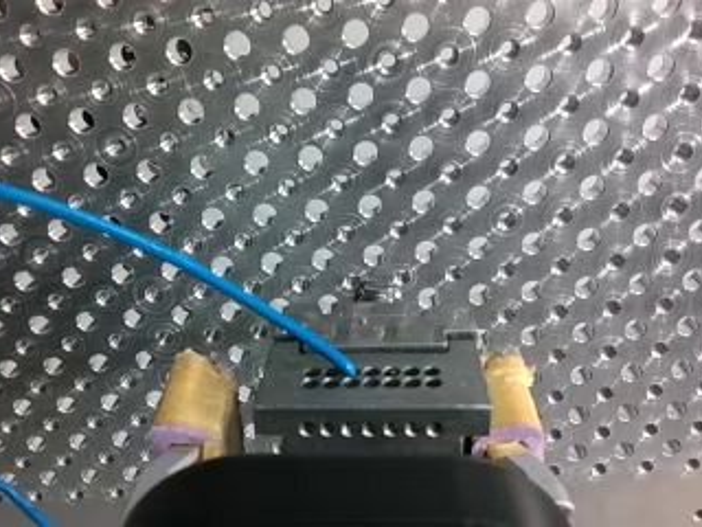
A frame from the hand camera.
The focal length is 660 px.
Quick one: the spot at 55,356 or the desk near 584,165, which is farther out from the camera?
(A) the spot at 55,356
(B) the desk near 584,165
A
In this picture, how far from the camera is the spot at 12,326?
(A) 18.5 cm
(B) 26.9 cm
B
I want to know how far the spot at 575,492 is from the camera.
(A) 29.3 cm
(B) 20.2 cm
A
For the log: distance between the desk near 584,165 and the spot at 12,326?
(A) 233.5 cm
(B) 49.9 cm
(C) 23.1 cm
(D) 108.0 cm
C
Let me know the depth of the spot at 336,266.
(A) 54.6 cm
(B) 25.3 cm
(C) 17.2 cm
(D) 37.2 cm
B
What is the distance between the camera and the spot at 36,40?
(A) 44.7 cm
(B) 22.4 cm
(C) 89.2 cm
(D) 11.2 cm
B
